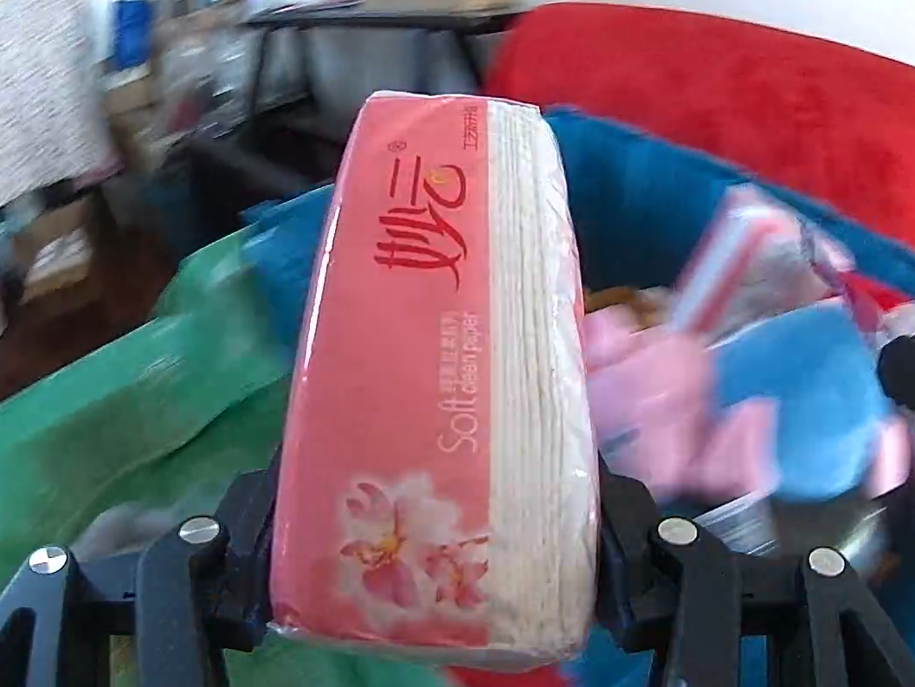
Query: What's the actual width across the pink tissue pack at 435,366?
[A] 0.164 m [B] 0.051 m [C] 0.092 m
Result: [B] 0.051 m
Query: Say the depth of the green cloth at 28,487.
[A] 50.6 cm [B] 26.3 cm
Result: [A] 50.6 cm
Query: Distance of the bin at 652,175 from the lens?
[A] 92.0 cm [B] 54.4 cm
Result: [B] 54.4 cm
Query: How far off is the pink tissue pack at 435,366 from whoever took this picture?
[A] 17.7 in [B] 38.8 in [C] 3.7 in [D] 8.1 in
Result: [C] 3.7 in
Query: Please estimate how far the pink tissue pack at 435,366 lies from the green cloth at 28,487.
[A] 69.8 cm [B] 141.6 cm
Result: [A] 69.8 cm
